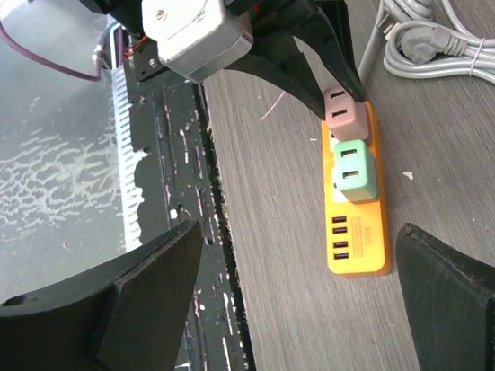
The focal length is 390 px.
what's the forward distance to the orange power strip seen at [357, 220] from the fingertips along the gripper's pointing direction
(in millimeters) 105 millimeters
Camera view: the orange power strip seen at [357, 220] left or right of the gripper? right
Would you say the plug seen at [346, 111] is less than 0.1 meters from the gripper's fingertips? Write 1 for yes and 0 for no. 0
